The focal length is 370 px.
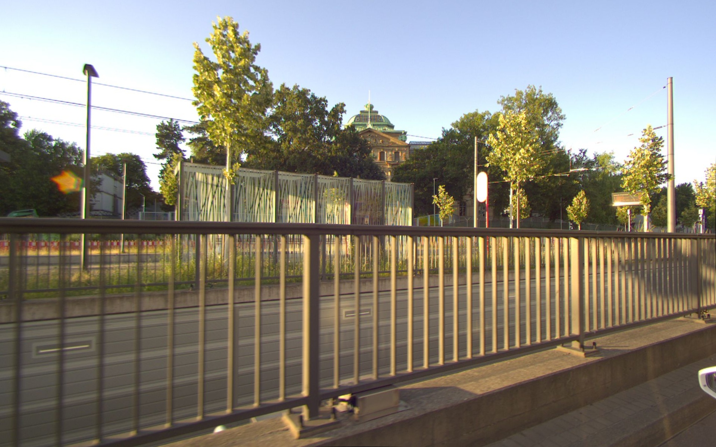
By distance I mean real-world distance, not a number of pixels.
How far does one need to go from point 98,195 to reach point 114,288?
6247 cm

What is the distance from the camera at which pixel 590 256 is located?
3291 mm

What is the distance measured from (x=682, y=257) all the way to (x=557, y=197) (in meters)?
66.6

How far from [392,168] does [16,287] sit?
2455 inches

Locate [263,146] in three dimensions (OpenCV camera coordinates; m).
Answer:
(-2.29, -1.80, 8.67)

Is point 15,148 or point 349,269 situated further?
point 15,148

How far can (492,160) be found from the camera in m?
13.7

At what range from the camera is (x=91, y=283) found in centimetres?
581

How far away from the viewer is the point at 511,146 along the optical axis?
1311cm

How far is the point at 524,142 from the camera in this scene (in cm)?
1354

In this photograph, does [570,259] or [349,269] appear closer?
[570,259]

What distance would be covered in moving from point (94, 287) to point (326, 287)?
13.3ft

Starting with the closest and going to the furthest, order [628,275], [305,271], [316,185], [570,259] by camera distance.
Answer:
[570,259], [628,275], [305,271], [316,185]

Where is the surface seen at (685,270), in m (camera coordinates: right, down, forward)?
(3.82, 0.50, 4.31)

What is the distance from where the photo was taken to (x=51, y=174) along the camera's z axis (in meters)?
46.8

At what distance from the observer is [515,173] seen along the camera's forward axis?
1357 centimetres

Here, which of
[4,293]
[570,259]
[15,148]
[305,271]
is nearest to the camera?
[570,259]

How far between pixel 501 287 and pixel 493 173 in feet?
151

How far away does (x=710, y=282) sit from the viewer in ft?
15.5

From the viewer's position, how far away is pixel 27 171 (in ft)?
147

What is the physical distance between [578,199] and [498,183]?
13154mm

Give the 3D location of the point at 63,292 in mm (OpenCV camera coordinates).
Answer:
(-4693, 1014, 5799)
